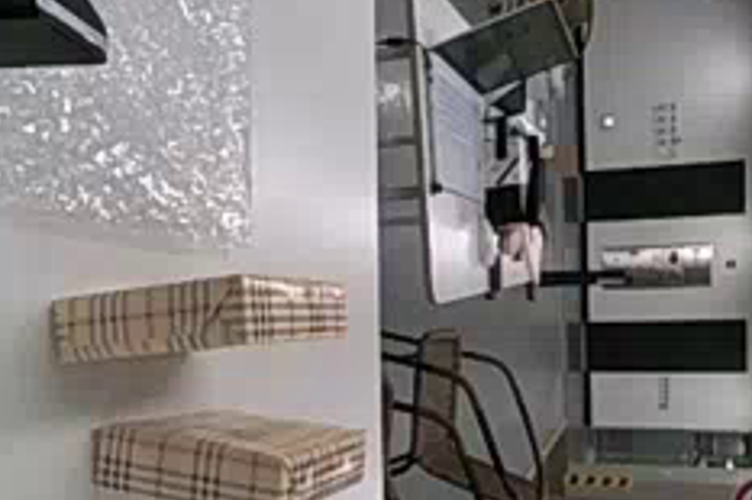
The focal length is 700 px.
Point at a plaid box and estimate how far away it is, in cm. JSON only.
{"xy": [237, 311], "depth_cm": 29.7}
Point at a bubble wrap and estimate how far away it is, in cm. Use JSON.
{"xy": [88, 150], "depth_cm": 35.4}
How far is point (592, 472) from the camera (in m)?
8.054
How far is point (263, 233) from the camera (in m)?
0.514
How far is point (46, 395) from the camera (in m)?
0.325
